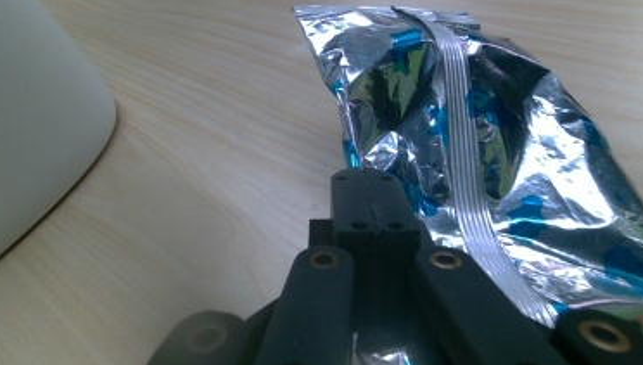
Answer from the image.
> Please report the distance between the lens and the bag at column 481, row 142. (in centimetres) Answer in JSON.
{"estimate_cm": 12.3}
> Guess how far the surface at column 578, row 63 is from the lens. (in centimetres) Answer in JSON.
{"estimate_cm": 17.5}
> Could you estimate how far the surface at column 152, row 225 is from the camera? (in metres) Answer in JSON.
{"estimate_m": 0.176}
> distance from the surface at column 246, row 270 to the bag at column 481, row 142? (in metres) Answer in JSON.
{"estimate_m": 0.101}
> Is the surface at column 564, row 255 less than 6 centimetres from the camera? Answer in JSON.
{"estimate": false}
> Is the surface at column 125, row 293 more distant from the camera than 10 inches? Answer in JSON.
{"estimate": false}
